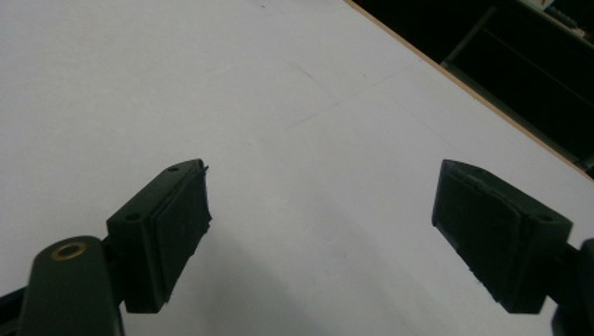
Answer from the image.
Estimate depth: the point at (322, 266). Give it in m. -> About 0.137 m
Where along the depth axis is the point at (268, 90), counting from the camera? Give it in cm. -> About 20.9 cm
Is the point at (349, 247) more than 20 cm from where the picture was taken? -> No
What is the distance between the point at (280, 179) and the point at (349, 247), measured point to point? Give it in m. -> About 0.049 m
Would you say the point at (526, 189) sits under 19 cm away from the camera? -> No
